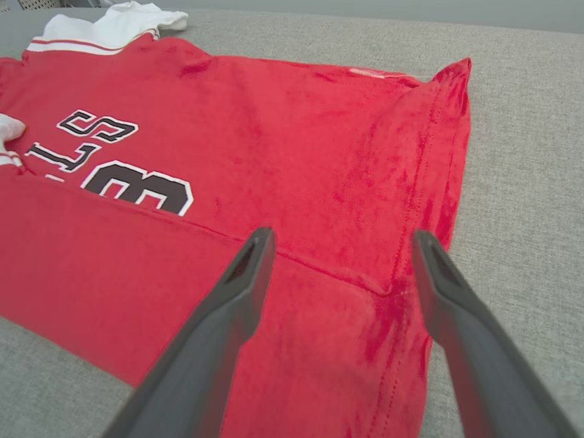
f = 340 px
the spot at pixel column 54, row 323 camera range - 20 cm
the spot at pixel column 257, row 3 camera range - 58 cm
the spot at pixel column 51, row 1 camera range - 132 cm
the spot at pixel column 57, row 146 camera range - 27 cm
the spot at pixel column 86, row 271 camera range - 21 cm
